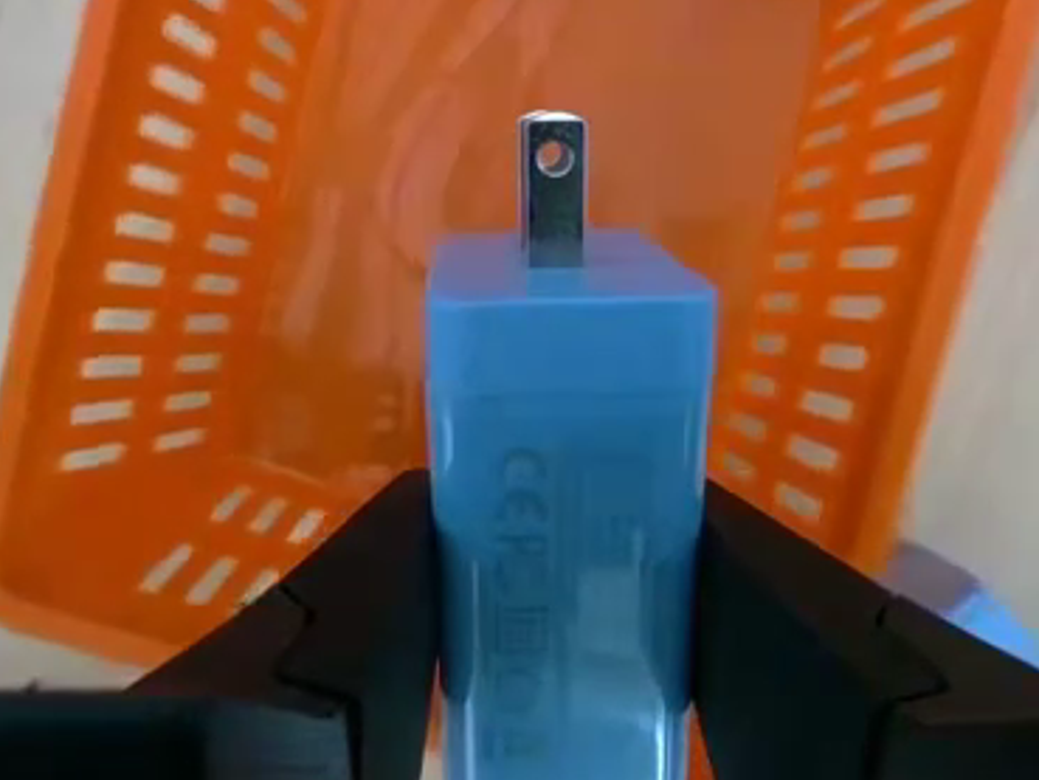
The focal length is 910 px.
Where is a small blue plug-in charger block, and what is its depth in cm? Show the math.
Location: (567, 313)
Edges: (432, 456), (702, 456)
Size in the image = 702 - 432 = 270 px
Actual size: about 2.5 cm
Distance from the camera = focal length * actual size / size in the image = 910 * 2.5 / 270 = 8.4 cm
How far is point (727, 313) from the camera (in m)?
0.17
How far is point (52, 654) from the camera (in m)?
0.18
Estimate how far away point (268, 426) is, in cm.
17.2
